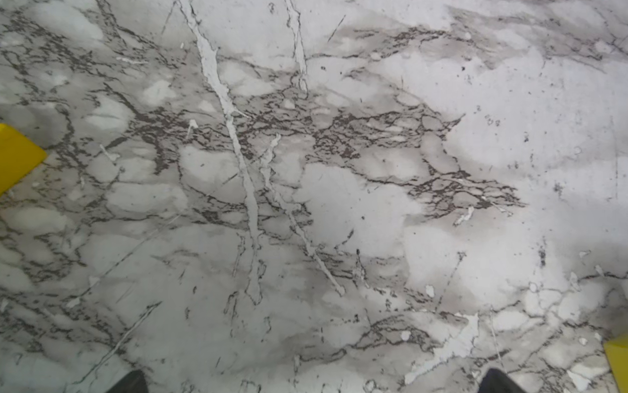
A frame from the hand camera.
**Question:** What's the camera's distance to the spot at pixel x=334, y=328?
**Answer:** 15.3 cm.

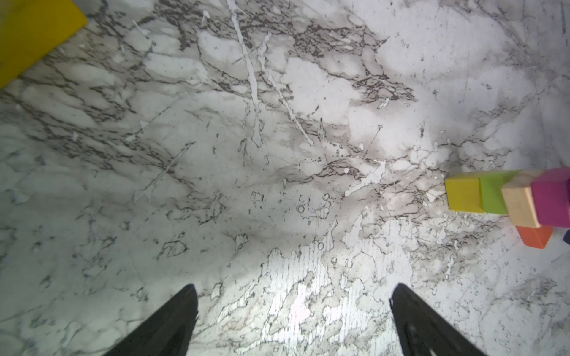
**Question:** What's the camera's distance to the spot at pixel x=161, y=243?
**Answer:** 11.7 cm.

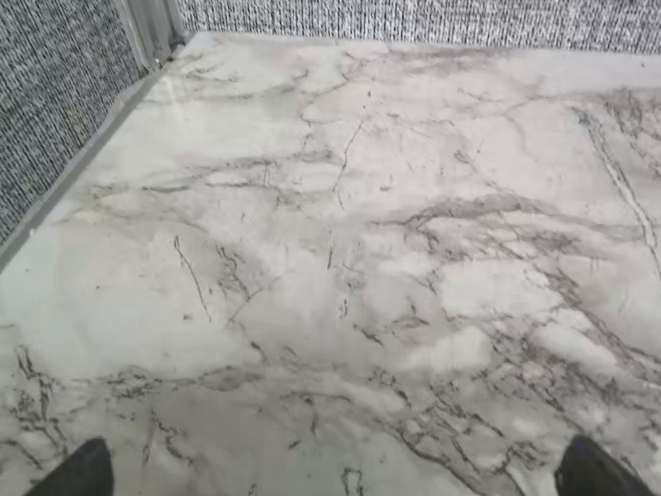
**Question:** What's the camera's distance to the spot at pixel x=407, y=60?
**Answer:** 37.4 cm.

